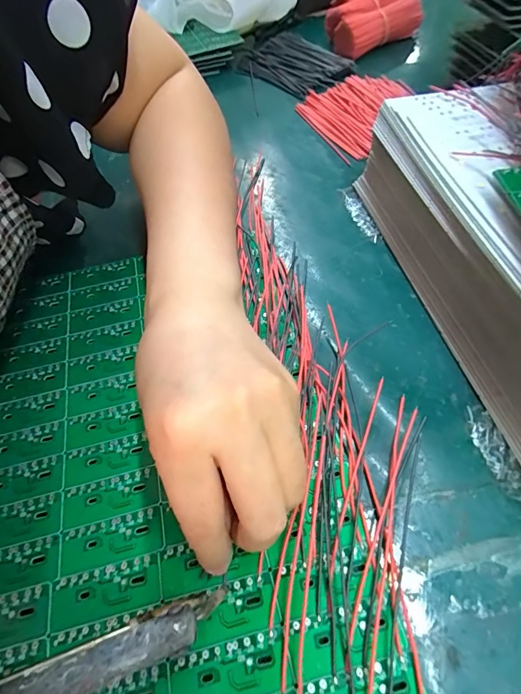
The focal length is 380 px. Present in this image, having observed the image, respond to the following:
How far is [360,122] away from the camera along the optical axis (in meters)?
0.365

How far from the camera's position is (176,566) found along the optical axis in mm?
177

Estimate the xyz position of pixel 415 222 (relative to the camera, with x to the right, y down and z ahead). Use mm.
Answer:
(105, -85, 257)

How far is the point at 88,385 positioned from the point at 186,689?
154mm

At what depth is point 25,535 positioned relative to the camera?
18.8 centimetres

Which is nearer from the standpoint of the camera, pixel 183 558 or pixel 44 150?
pixel 183 558

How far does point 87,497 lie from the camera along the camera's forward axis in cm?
19.6

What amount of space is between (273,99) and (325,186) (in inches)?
6.57

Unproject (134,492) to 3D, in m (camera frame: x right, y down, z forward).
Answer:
(-0.064, 0.073, 0.196)

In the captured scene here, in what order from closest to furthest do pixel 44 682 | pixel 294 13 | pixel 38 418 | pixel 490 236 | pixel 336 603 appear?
pixel 44 682 → pixel 336 603 → pixel 490 236 → pixel 38 418 → pixel 294 13

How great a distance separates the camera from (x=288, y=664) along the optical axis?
0.156m

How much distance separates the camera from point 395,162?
10.26 inches

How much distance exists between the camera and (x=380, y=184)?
291 mm

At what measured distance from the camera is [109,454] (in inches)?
8.18

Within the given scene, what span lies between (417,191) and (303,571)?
0.747 feet

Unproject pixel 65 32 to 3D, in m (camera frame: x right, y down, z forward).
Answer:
(-0.097, -0.156, 0.187)

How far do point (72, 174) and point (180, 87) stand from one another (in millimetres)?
94

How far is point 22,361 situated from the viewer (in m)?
0.245

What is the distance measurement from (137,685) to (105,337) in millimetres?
177

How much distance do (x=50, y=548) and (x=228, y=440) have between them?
0.120 meters

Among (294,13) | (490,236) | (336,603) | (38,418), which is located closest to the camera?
(336,603)

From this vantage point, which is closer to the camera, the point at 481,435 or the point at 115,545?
the point at 115,545

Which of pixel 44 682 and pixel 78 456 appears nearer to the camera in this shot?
pixel 44 682
